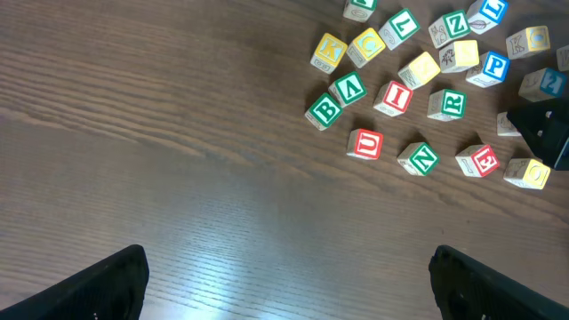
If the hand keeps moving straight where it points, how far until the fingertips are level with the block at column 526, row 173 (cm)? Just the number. 23.8
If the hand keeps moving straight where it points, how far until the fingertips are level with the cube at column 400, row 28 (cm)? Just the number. 30.2
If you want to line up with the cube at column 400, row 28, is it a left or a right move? right
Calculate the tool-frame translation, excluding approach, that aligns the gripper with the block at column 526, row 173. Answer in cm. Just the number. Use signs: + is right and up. [29.5, -9.7]
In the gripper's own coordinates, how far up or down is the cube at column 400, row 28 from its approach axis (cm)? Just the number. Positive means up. 6.4
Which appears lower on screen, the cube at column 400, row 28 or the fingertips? the fingertips
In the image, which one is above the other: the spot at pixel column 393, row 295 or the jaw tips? the jaw tips
